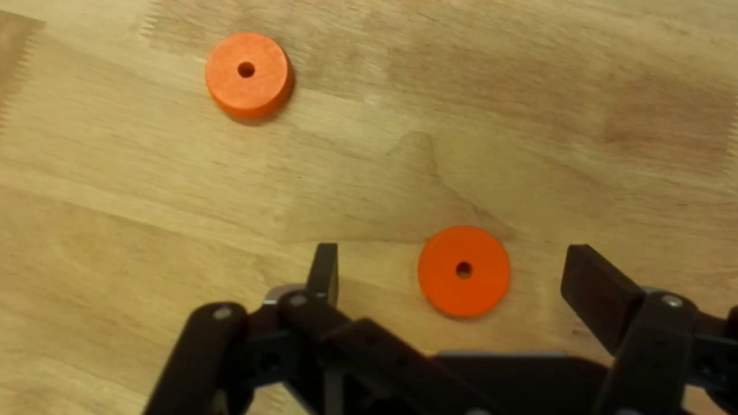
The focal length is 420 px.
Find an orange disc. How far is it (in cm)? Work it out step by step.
Pixel: (464, 263)
Edge pixels: (418, 271), (509, 271)
Size in the image = 509 - 418 = 91 px
Actual size ≈ 3.7 cm
Depth = focal length × actual size / size in the image = 420 × 3.7 / 91 = 17.1 cm
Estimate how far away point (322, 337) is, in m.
0.09
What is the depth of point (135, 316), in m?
0.18
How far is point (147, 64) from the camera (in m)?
0.19
